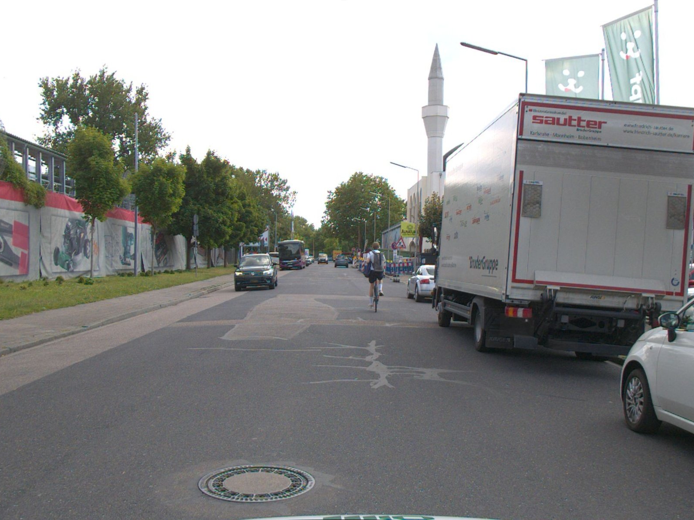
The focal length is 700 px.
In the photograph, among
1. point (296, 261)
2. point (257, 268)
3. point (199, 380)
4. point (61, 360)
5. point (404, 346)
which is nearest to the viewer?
point (199, 380)

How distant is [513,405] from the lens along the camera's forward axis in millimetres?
7462

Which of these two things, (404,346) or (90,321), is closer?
(404,346)

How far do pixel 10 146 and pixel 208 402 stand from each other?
1074 inches

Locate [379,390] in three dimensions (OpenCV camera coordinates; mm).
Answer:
(366, 1412, 7981)

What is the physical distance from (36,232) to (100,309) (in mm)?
12587

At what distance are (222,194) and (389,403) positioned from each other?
48.3 meters

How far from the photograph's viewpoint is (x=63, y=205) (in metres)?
34.3

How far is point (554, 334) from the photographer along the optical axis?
10.2 m

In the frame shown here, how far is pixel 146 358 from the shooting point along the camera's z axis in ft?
34.5

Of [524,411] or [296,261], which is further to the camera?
[296,261]

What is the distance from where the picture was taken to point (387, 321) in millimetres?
16403

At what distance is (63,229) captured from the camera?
1352 inches

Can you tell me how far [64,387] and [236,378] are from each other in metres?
2.00

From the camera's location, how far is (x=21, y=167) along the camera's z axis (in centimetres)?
2887

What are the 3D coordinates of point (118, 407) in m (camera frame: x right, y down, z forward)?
(-2.26, 1.39, 6.90)

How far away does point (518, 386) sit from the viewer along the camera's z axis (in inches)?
338

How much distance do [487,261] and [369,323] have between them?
5.47 metres

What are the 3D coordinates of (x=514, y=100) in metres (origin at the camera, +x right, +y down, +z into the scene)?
(2.35, -2.13, 9.82)

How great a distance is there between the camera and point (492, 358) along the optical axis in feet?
35.0

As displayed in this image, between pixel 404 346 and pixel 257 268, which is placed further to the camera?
pixel 257 268

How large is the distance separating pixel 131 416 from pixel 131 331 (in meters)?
8.81

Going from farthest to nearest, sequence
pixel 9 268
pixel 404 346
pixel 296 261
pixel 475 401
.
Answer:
pixel 296 261 > pixel 9 268 > pixel 404 346 > pixel 475 401
